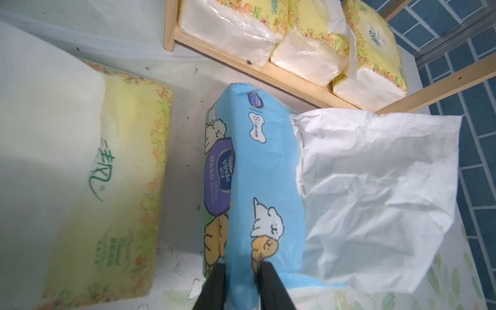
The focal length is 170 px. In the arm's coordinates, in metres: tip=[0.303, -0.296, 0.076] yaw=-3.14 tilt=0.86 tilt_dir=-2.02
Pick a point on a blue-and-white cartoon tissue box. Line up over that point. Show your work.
Blue-and-white cartoon tissue box: at (263, 173)
Where the gripper would land: (227, 257)
Gap right in the picture ≈ 0.007 m
Gap up in the picture ≈ 0.046 m
Picture right, in the arm's axes = (cos(yaw), sin(yaw)) = (cos(-3.14), sin(-3.14)) = (-1.000, -0.002)
Picture up, in the arm's axes = (-sin(yaw), cos(yaw)) = (0.002, -1.000)
Move = gap right × picture right + gap up × picture up = 0.007 × (-1.000, -0.002) + 0.046 × (0.002, -1.000) = (-0.007, -0.046) m
Target = tip + move = (0.303, -0.296) + (-0.007, -0.046) = (0.296, -0.342) m
Length of the move = √((-0.007)² + (-0.046)²) = 0.047 m
Lined up to begin with (within 0.02 m)? 0.047 ≥ 0.02, so no
